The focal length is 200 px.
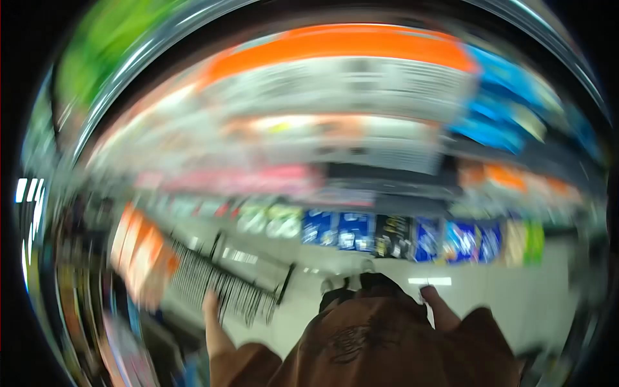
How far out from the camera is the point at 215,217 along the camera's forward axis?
158.9 cm

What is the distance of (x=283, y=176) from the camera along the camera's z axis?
495 mm

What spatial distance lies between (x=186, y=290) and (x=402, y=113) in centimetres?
119.1

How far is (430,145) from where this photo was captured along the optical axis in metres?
0.234

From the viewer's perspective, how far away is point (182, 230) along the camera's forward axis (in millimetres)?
1532

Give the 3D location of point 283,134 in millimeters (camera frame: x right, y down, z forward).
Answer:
(-52, -105, 267)

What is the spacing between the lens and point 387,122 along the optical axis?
0.706 feet

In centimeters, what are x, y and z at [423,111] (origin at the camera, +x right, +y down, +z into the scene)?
(11.3, -10.5, 17.6)

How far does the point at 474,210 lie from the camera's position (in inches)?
26.10

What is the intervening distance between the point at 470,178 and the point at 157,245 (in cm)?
117.8

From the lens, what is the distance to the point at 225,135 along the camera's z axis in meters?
0.269

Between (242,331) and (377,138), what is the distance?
0.992m

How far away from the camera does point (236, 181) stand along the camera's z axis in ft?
1.768

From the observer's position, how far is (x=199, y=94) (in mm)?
173

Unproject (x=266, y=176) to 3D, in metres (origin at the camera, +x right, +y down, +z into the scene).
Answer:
(-0.137, -0.081, 0.496)
